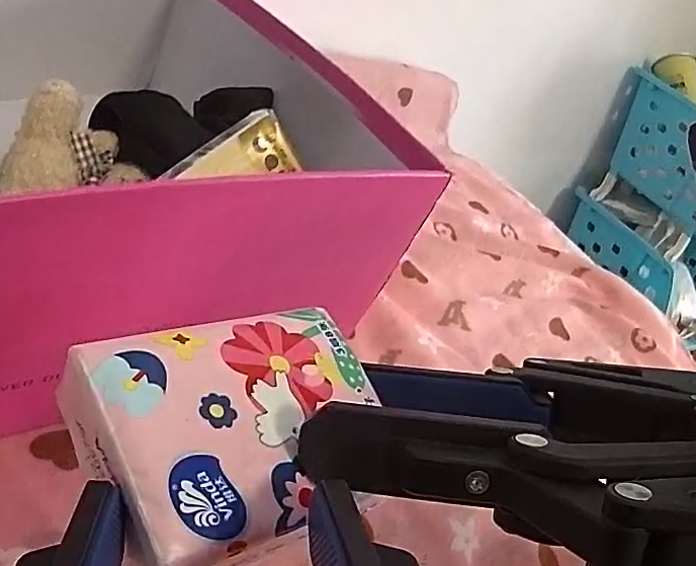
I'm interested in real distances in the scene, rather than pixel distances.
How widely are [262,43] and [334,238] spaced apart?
0.15m

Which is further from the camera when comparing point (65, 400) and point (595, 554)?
point (65, 400)

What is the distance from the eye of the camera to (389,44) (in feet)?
1.77

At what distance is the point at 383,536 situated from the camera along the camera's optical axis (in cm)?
22.6

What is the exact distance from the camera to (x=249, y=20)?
0.32m

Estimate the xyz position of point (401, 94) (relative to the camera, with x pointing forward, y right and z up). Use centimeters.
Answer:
(54.7, 5.2, 17.0)

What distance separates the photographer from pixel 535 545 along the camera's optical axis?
0.25 metres

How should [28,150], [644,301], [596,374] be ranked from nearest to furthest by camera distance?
[596,374] < [28,150] < [644,301]

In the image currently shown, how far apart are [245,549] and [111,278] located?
9.1 centimetres

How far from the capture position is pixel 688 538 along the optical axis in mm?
91

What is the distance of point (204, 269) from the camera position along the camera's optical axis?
0.19m

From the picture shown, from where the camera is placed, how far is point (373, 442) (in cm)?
12.4

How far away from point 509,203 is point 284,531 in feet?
1.50

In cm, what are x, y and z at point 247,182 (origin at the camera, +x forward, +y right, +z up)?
(17.5, -2.8, 2.9)

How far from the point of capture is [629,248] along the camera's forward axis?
87.3 centimetres

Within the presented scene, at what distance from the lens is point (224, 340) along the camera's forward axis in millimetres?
138

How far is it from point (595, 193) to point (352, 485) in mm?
893

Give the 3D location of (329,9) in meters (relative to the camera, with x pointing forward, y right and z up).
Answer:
(0.479, -0.007, 0.224)

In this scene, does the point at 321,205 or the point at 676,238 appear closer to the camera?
the point at 321,205

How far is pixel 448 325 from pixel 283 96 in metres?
0.15

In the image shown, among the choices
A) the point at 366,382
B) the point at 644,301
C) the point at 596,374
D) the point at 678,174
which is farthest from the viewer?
the point at 678,174

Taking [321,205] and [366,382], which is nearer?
[366,382]

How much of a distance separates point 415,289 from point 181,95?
189mm
